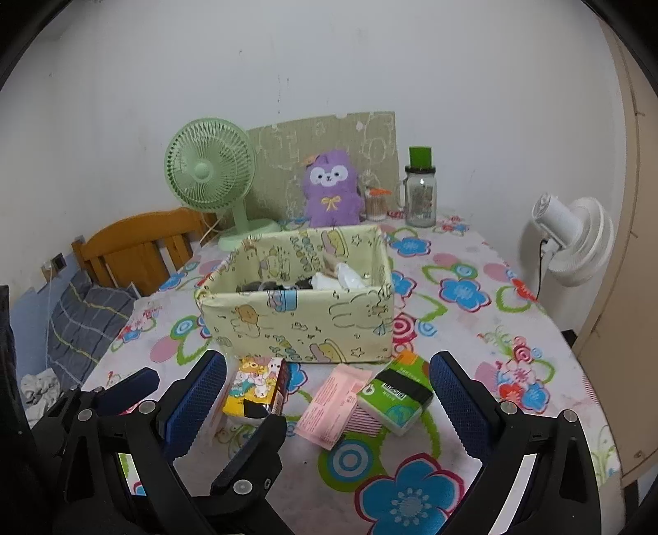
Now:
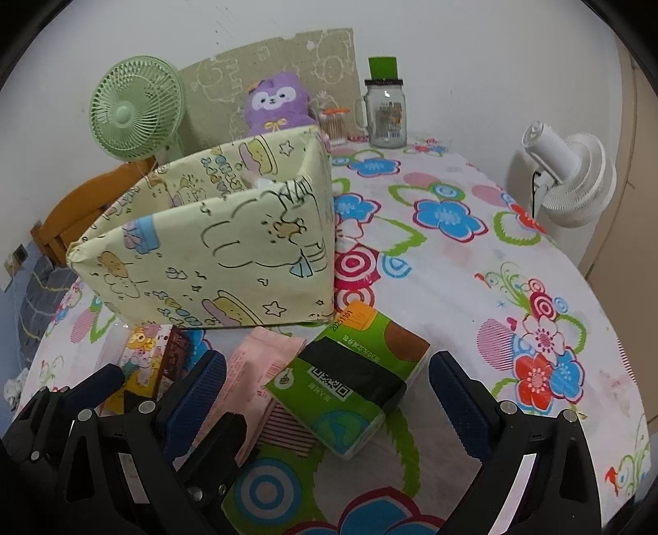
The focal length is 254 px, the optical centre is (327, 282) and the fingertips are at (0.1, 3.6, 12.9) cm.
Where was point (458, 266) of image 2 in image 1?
[467, 329]
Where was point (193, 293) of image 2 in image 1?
[306, 339]
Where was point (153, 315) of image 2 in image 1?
[261, 351]
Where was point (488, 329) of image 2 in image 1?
[482, 367]
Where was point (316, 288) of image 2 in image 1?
[385, 341]
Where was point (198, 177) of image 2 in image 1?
[285, 250]
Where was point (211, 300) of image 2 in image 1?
[317, 344]
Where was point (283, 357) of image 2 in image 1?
[361, 380]
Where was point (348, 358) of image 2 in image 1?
[403, 379]
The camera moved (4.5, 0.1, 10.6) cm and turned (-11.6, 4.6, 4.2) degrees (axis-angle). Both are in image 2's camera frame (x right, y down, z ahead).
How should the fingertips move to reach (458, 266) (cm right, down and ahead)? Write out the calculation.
Same point in image 1: (467, 329)
Lens distortion: too large to triangulate
Estimated depth ≈ 18.6 cm
Right of the camera ≈ 10.6 cm
Down from the camera ≈ -1.3 cm
Offset = (right, down, depth) - fingertips = (10.6, -1.3, 18.6) - (0.1, 3.6, 12.9) = (10.5, -4.9, 5.7) cm
Between the fingers? no
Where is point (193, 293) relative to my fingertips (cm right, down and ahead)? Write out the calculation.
Same point in image 1: (306, 339)
Lens distortion: too large to triangulate
Estimated depth ≈ 14.0 cm
Right of the camera ≈ -8.1 cm
Down from the camera ≈ 0.7 cm
Offset = (right, down, depth) - fingertips = (-8.1, 0.7, 14.0) - (0.1, 3.6, 12.9) = (-8.2, -2.9, 1.1) cm
Between the fingers? no
